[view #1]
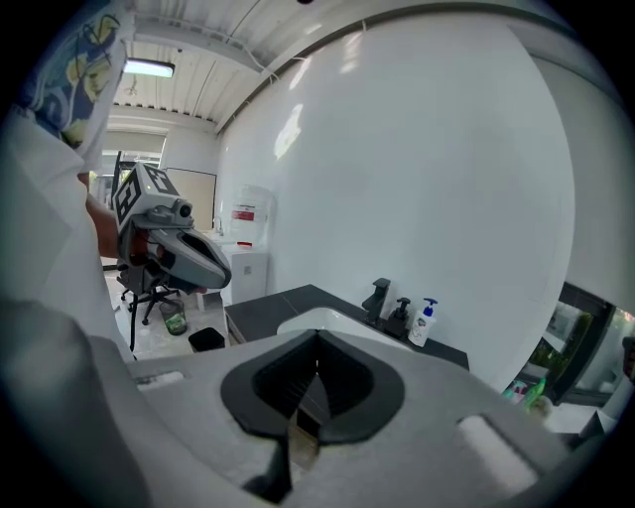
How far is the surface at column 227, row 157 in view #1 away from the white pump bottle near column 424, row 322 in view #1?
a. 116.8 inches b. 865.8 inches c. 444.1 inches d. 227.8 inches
a.
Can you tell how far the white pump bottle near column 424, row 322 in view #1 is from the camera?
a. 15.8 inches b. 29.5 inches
a.
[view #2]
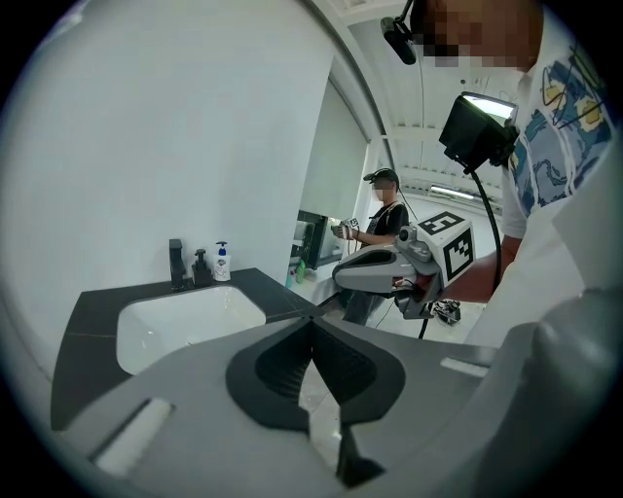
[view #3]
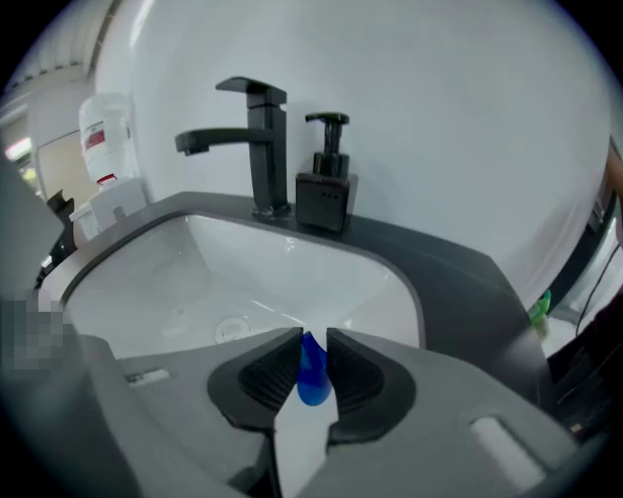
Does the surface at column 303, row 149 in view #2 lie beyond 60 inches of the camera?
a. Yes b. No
b.
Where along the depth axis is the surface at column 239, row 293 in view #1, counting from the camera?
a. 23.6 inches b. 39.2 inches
b.
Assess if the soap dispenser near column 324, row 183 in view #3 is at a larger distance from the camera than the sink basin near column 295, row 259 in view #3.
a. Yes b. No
b.
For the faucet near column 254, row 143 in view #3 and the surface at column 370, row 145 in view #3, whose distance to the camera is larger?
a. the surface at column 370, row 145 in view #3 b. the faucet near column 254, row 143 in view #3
a.
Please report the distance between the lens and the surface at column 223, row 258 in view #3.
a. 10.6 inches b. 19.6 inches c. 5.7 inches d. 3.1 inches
a.
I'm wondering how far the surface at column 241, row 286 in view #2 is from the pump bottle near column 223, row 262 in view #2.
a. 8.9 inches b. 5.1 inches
b.
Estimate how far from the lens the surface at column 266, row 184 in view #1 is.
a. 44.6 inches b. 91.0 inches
a.
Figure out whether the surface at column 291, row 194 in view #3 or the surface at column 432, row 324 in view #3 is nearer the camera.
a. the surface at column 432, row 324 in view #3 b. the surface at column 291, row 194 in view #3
a.
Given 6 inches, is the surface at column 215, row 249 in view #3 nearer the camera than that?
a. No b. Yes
a.
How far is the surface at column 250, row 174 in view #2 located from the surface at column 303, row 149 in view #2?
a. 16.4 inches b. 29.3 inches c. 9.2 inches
a.
